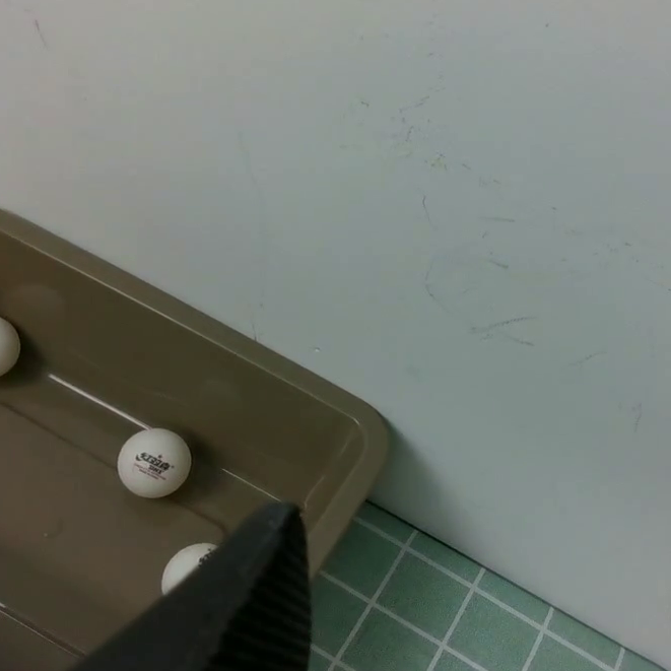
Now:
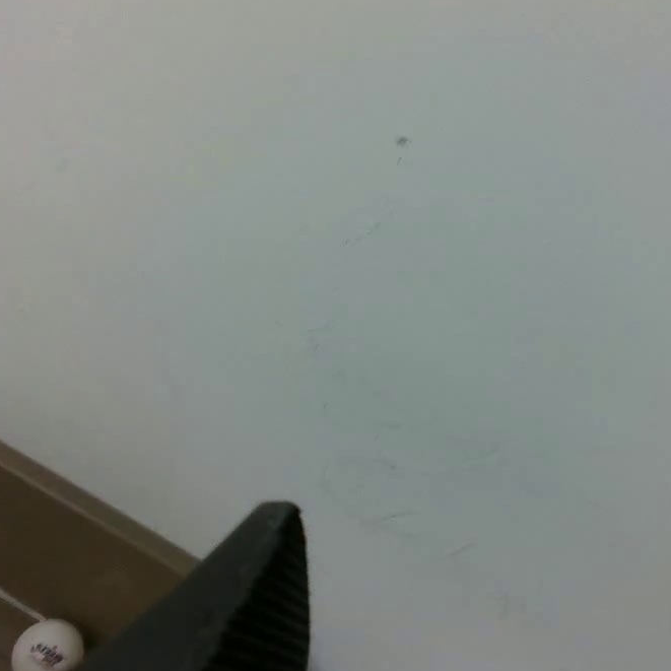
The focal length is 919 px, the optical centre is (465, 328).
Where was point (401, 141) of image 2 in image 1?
out of view
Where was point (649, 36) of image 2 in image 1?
out of view
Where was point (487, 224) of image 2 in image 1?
out of view
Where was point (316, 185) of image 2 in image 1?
out of view
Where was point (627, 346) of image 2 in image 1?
out of view
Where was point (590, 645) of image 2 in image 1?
out of view
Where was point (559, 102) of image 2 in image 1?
out of view
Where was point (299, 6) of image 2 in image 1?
out of view
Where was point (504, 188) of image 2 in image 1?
out of view
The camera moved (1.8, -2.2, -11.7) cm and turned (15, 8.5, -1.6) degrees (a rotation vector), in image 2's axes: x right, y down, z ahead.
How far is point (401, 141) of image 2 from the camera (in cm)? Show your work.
In image 1: out of view, so can't triangulate
Depth by eye: about 40.5 cm
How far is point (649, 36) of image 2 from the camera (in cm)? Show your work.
In image 1: out of view, so can't triangulate
Depth by eye: about 34.8 cm
